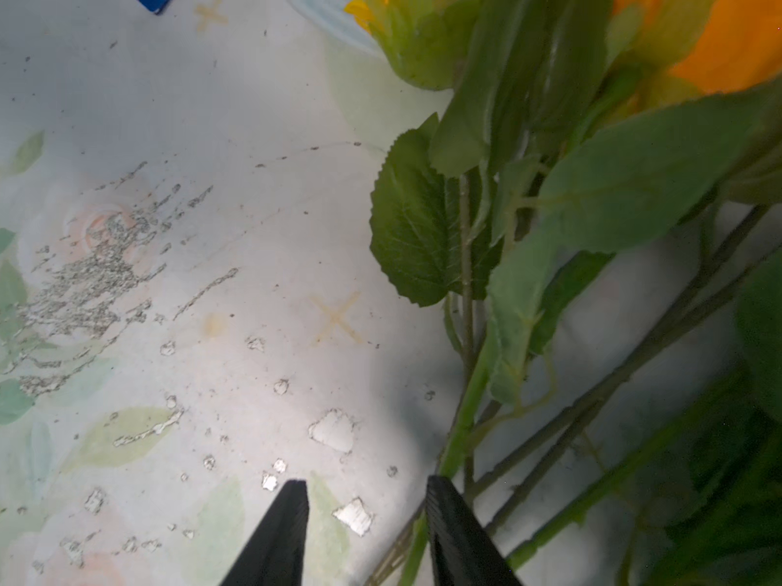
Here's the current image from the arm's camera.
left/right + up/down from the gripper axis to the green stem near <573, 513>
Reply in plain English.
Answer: Lining up the fingers on the green stem near <573, 513> means moving them 0.085 metres right and 0.041 metres down.
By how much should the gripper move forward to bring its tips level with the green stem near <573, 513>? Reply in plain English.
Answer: The fingertips would draw level with the green stem near <573, 513> after a forward move of 0.021 metres.
